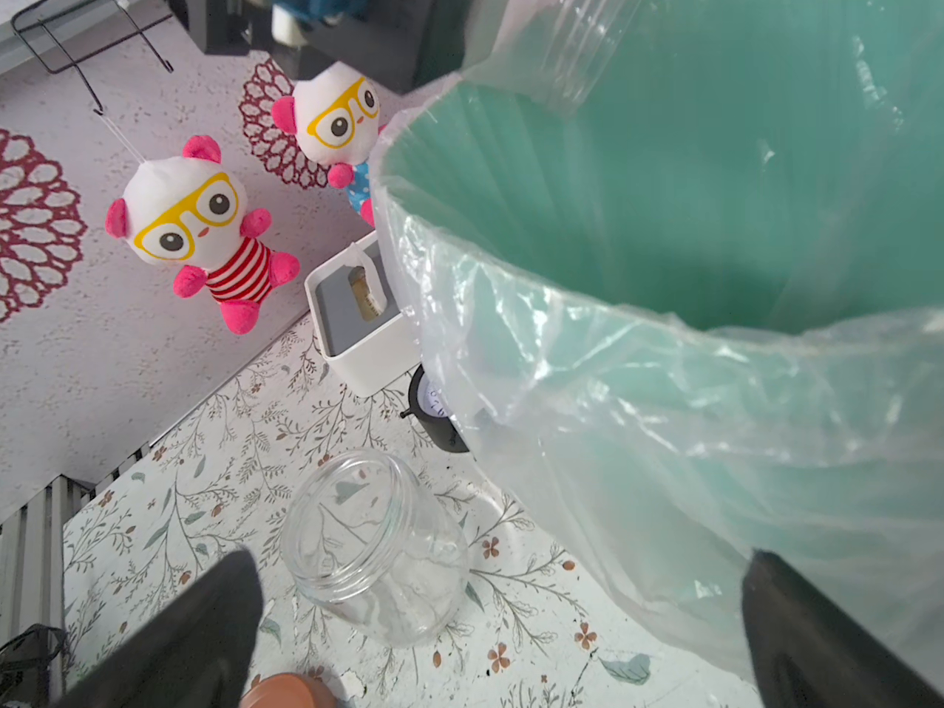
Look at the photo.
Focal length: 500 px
Q: tool tip to the jar at pixel (372, 542), distance please
A: Roughly 20.1 cm
